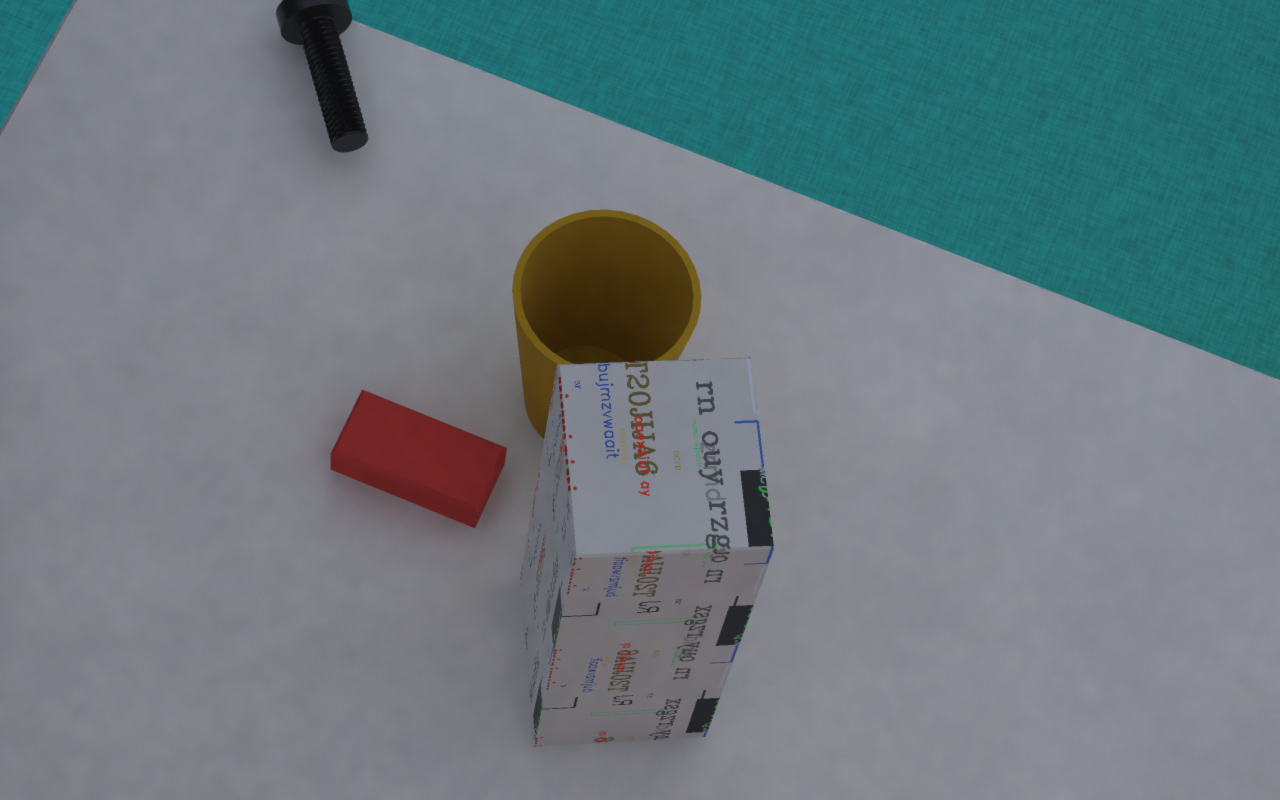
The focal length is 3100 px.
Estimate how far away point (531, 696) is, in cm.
117.6
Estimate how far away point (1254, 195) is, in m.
2.051
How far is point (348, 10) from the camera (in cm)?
127.9
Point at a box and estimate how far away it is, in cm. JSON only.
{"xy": [643, 548], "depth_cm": 100.6}
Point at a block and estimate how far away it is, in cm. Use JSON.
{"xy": [418, 458], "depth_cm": 119.9}
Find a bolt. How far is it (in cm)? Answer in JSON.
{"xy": [327, 64], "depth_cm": 126.6}
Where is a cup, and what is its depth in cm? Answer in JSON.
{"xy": [599, 299], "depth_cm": 121.5}
